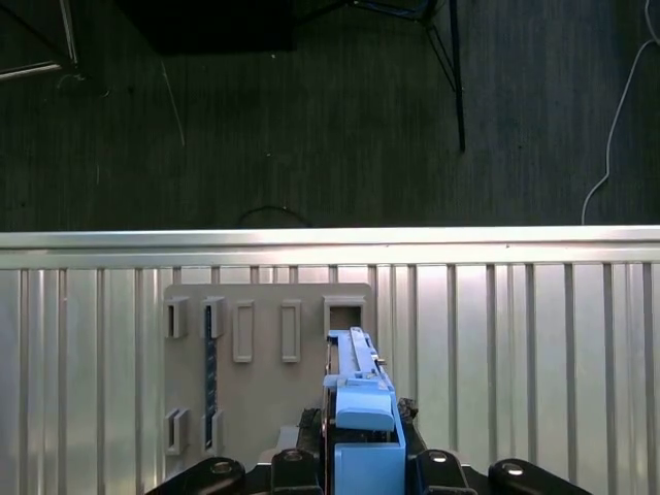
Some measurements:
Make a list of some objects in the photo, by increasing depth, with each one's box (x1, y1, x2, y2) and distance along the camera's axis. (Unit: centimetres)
1. black metal stand: [0, 0, 107, 96], 105.5 cm
2. black metal stand: [296, 0, 466, 152], 114.0 cm

